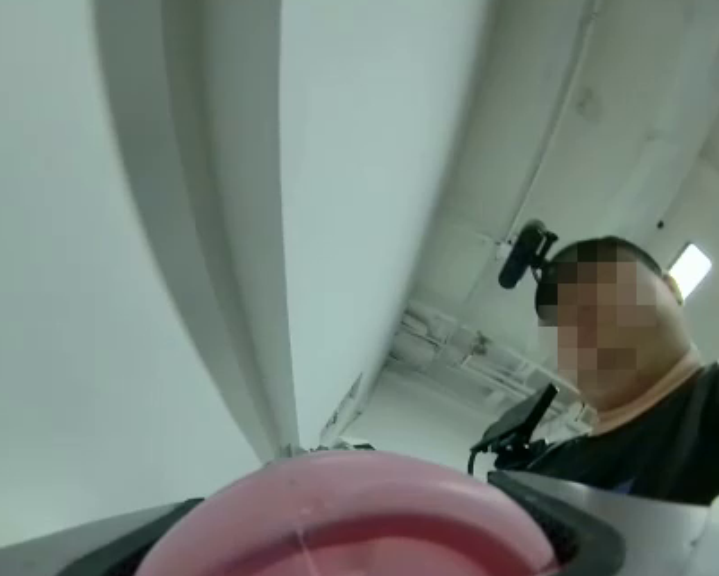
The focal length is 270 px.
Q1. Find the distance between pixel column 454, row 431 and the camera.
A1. The depth is 253.4 centimetres.

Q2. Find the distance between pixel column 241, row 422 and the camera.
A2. The depth is 88.8 centimetres.

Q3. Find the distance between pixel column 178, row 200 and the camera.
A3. The depth is 42.6 centimetres.

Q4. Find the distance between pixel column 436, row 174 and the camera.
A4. The depth is 138.8 centimetres.

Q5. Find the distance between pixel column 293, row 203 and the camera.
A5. The depth is 45.3 centimetres.

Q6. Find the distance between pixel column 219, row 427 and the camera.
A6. The depth is 75.9 centimetres.

